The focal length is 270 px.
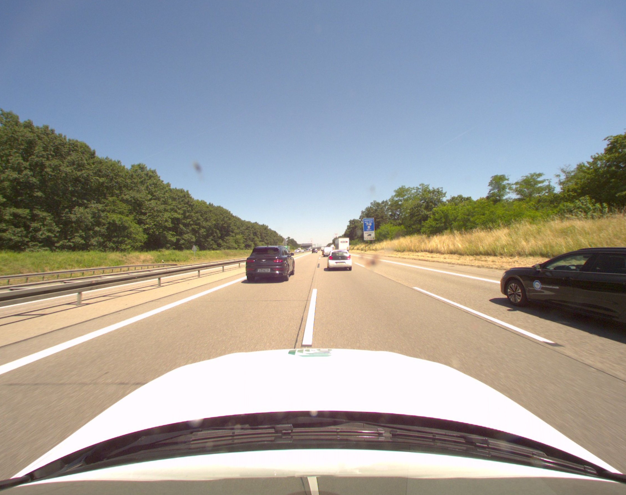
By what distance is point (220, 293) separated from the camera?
9570 millimetres

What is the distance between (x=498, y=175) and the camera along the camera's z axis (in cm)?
3758

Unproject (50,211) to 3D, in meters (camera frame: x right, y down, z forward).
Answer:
(-43.74, -5.84, 43.96)

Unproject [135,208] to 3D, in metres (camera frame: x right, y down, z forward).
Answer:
(-38.01, -8.18, 56.77)

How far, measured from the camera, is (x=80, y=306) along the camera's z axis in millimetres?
7728

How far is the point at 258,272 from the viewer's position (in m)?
10.2

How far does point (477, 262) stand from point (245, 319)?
19421 millimetres

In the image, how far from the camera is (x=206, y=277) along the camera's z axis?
612 inches

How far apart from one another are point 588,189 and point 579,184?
2.76 m

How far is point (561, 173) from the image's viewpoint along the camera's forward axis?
94.2 feet

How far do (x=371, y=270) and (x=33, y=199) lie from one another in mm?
46750

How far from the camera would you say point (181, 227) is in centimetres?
7387

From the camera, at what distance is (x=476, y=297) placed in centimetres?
779

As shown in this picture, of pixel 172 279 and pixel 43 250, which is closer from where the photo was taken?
pixel 172 279

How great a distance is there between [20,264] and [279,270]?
3083cm

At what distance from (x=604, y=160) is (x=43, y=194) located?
62.4 meters

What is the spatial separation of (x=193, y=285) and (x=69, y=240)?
52502mm

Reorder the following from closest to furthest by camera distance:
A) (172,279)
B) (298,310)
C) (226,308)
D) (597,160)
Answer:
1. (298,310)
2. (226,308)
3. (172,279)
4. (597,160)

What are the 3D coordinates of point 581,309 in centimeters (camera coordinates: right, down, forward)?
(501, 114, 518)

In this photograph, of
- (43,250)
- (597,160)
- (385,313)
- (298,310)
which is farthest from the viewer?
(43,250)

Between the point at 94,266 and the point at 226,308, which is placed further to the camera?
the point at 94,266

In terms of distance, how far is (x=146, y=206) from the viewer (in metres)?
57.3
